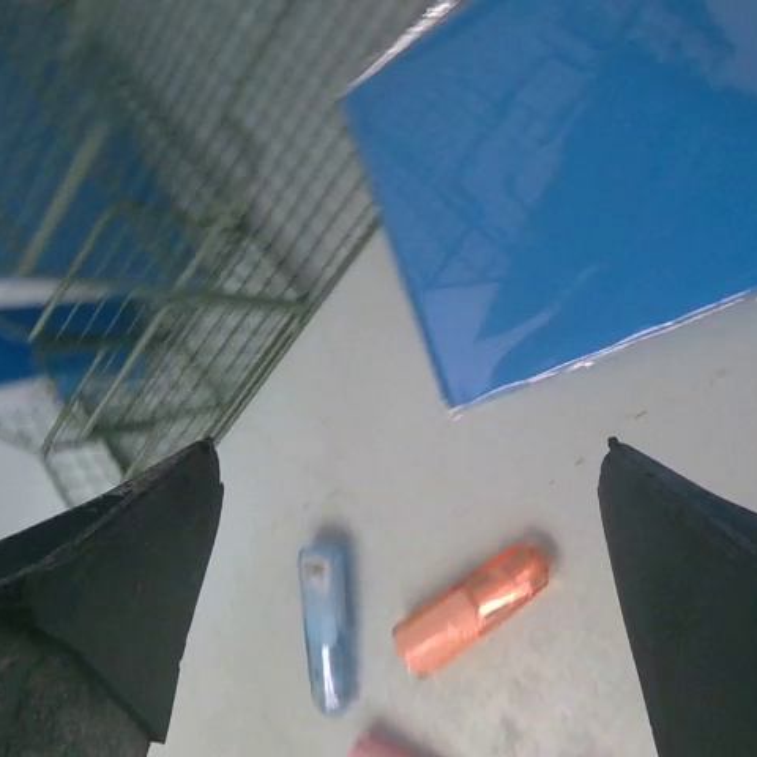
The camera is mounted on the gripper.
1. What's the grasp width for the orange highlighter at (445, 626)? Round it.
0.02 metres
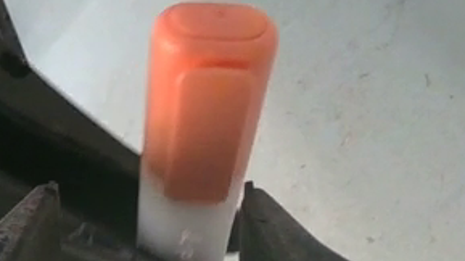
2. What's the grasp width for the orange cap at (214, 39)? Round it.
0.02 metres
